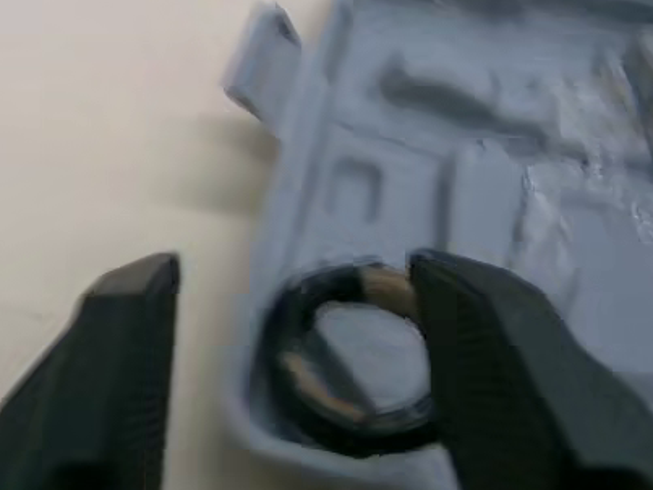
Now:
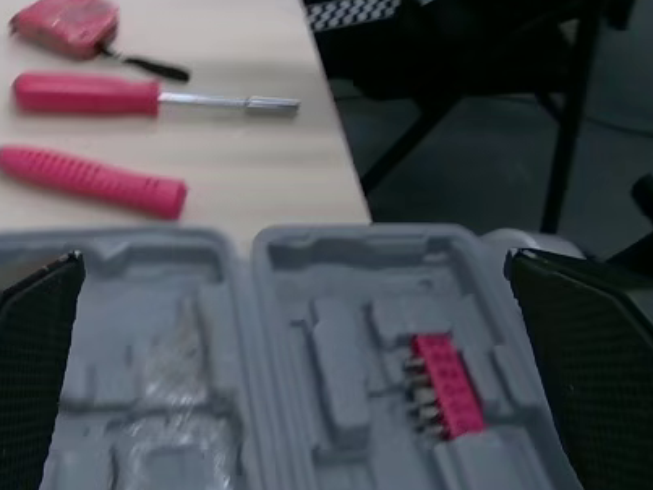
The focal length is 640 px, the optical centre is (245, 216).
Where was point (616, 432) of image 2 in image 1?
on the gripper
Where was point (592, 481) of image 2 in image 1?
on the gripper
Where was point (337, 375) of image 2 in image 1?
out of view
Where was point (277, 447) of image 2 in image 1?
out of view
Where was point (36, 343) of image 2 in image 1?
on the gripper
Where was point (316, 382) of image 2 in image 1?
out of view
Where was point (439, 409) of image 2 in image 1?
out of view
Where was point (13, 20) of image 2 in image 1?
out of view
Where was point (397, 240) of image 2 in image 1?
out of view
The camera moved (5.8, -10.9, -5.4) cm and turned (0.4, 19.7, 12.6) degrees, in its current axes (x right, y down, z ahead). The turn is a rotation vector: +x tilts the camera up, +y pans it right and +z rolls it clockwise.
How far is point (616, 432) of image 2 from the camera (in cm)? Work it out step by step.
In image 1: it moves with the camera, so can't triangulate
Depth ≈ 7.4 cm
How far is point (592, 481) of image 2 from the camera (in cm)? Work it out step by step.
In image 1: it moves with the camera, so can't triangulate
Depth ≈ 7.9 cm
